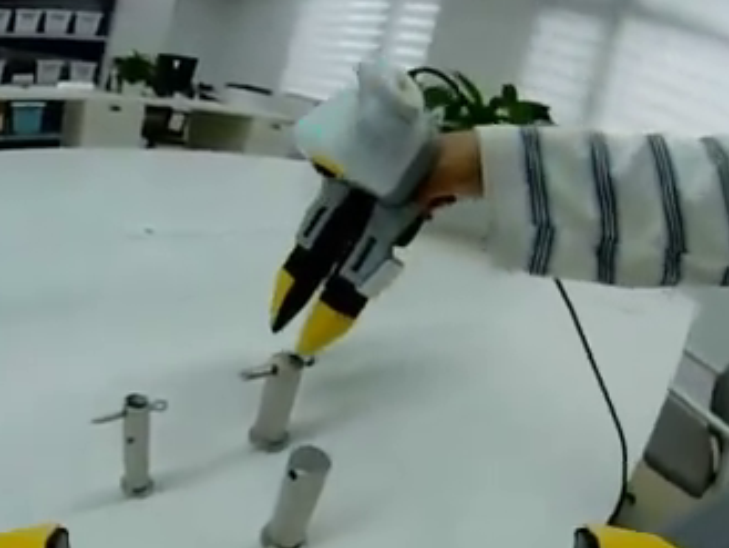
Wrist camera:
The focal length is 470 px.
Q: How far does the camera sit from the point at column 641, row 429? Reply in plain English.
A: Depth: 0.459 metres.
Q: Depth reading at the point at column 125, row 271? Reply in plain English.
A: It's 0.446 metres away.
Q: What depth would a depth sensor at the camera report for the point at column 639, row 418? Reply in plain English.
A: Around 0.483 metres.
Q: What depth would a depth sensor at the camera report for the point at column 233, row 112? Reply in plain English.
A: Roughly 3.083 metres from the viewpoint.
Q: Depth ordering question: the point at column 187, row 504 in front of the point at column 543, row 67 relative to the camera?
A: Yes
Q: what depth is the point at column 411, row 9 at
Reply in plain English.
A: 3.112 metres, roughly.
